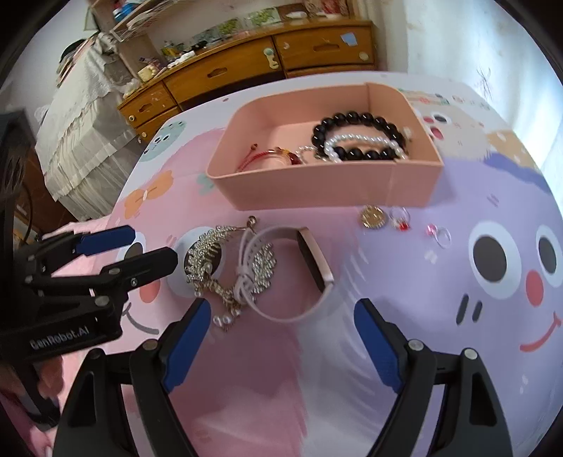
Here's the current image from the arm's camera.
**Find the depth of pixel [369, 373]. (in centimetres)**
11.0 cm

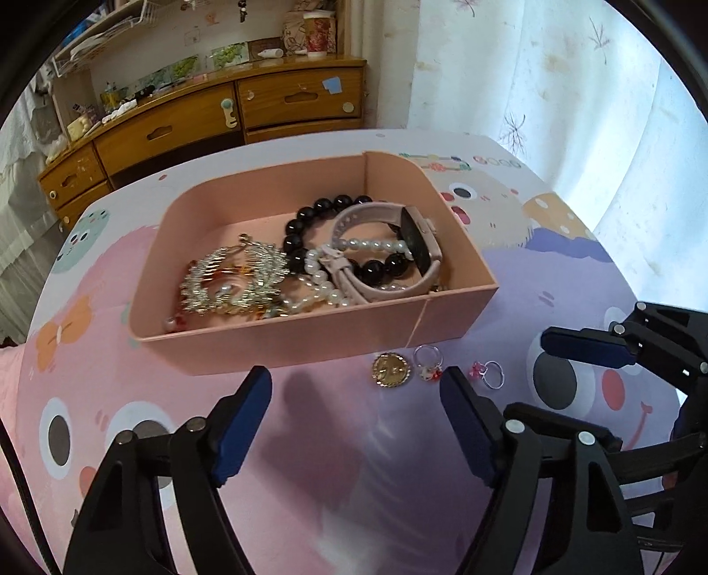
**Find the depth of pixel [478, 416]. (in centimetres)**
7.9 cm

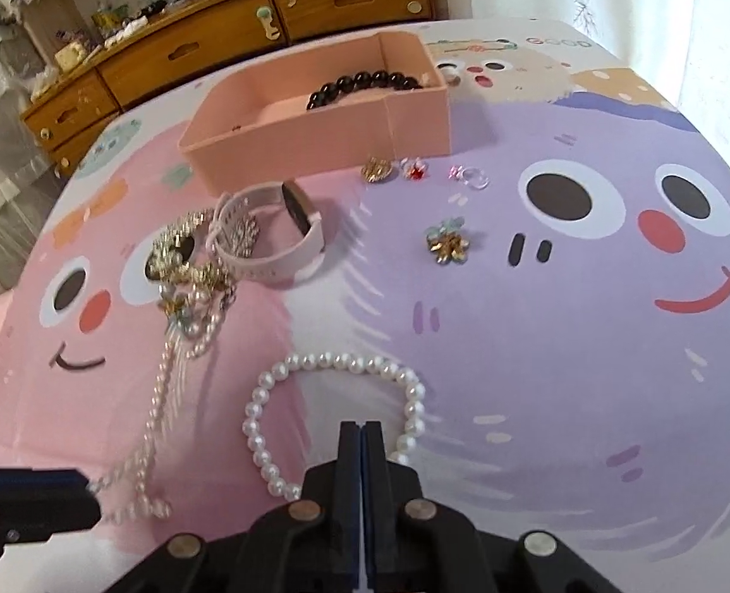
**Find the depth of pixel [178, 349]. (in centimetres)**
19.2 cm

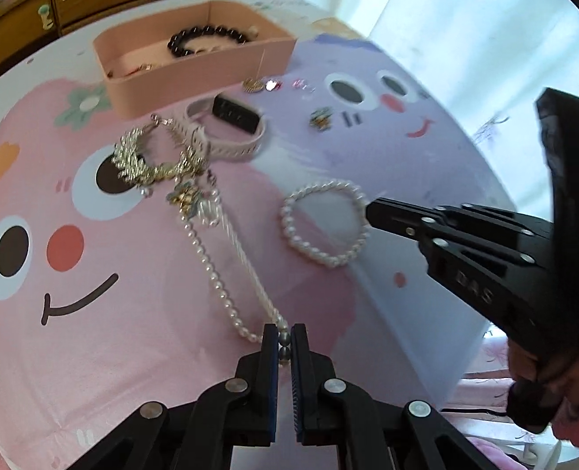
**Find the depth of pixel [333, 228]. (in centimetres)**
20.7 cm

